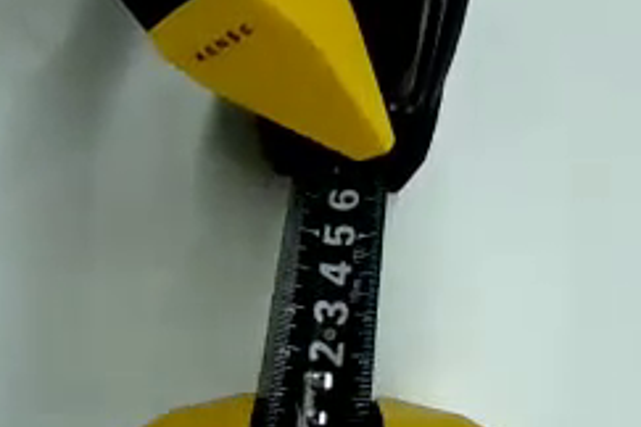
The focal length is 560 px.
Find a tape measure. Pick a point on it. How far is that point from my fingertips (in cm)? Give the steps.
Where the fingertips would meet: at (345, 390), depth ≈ 12.5 cm
Tape measure: at (320, 349), depth ≈ 11.8 cm
Ahead = object depth - fingertip depth = 11.8 - 12.5 = -0.7 cm
Right of the fingertips ≈ -0.6 cm
Down from the fingertips ≈ -1.4 cm
Distance = √(ahead² + right² + down²) = √((-0.7)² + (-0.6)² + (-1.4)²) = 1.7 cm
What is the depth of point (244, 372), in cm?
13.0
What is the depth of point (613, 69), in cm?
17.9
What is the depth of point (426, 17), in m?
0.109
